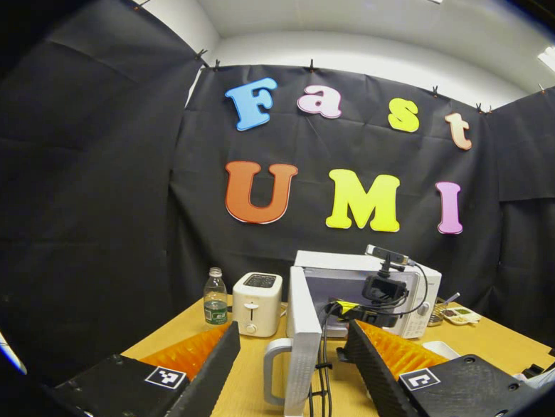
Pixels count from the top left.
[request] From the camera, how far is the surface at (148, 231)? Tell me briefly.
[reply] Roughly 78.6 centimeters.
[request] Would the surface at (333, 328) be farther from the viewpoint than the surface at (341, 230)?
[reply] no
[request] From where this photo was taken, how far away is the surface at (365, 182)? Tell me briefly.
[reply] Roughly 94.5 centimeters.
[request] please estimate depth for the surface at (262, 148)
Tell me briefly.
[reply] About 97.2 centimeters.
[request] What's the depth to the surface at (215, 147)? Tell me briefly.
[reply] Approximately 96.2 centimeters.
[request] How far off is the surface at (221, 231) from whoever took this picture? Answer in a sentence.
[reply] It's about 91.7 centimeters away.
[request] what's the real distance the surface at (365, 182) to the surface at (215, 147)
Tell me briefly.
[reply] Looks like 68.5 centimeters.
